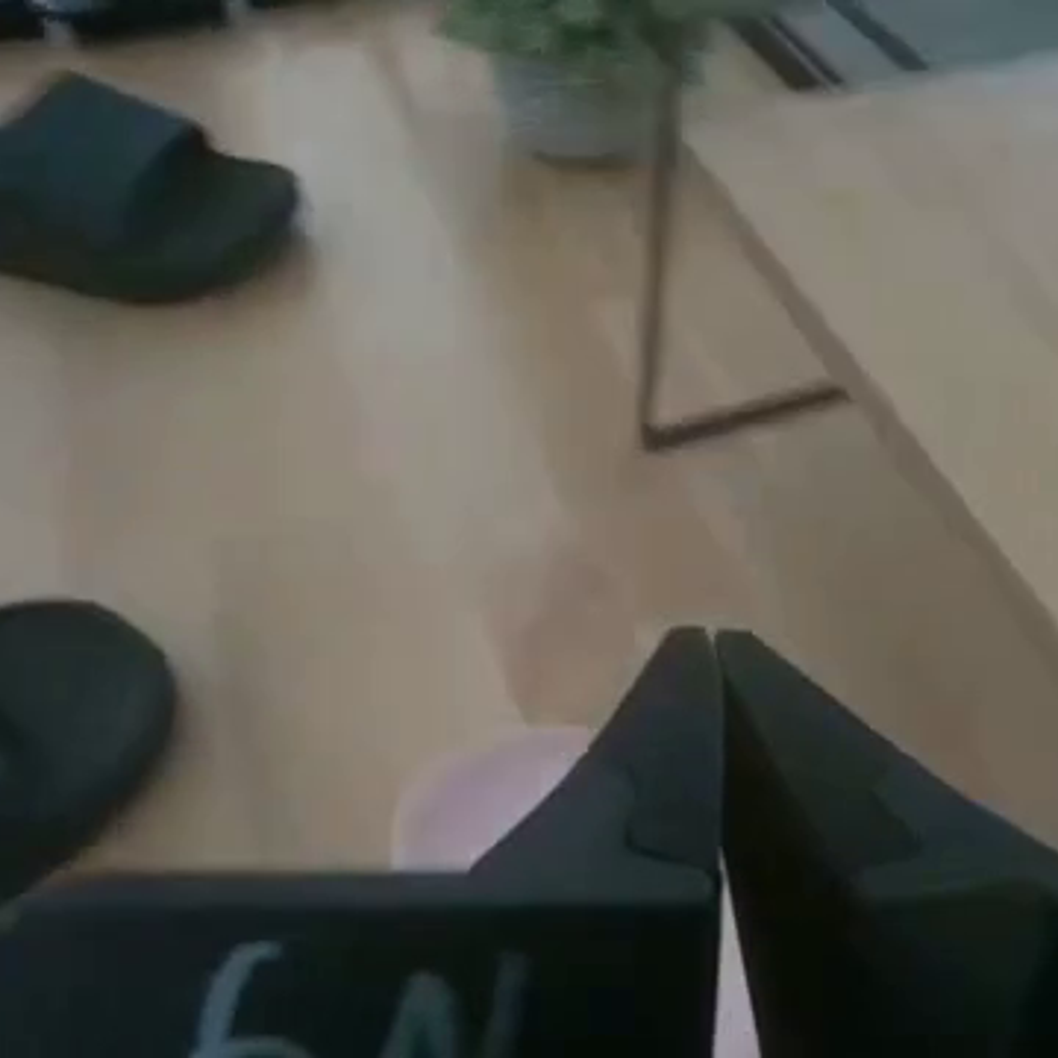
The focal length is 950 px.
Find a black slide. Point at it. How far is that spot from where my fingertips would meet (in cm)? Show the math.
Where the fingertips would meet: pixel (723, 685), depth: about 10.9 cm
Black slide: pixel (89, 201), depth: about 42.0 cm
Forward = object depth - fingertip depth = 42.0 - 10.9 = 31.1 cm
Right of the fingertips: about -25.2 cm
Down from the fingertips: about -16.2 cm
Distance = sqrt(forward^2 + right^2 + down^2) = sqrt(31.1^2 + (-25.2)^2 + (-16.2)^2) = 43.2 cm
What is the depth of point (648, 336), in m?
0.39
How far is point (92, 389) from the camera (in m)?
0.42
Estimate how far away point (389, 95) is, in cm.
57.2
